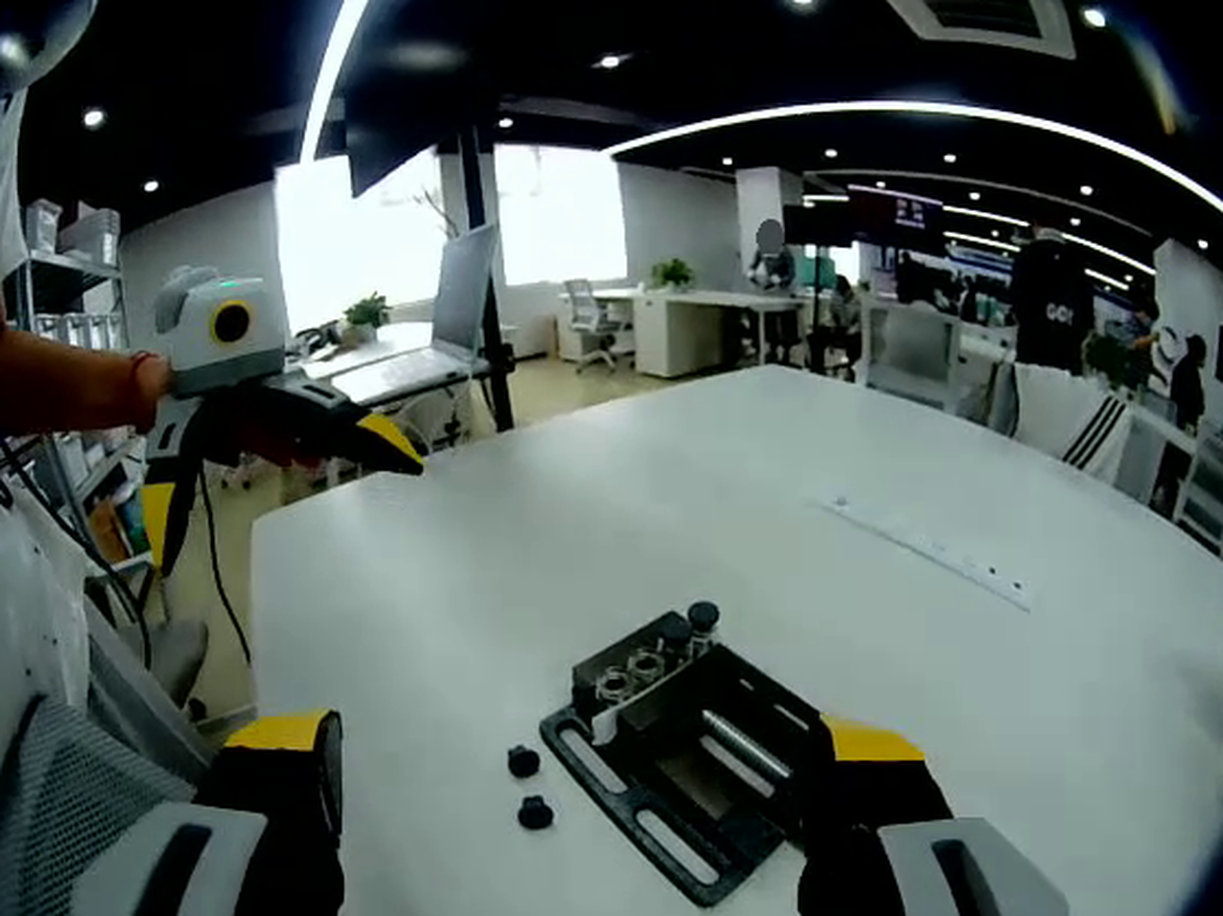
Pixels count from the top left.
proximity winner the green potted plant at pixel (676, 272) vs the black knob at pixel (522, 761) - The black knob
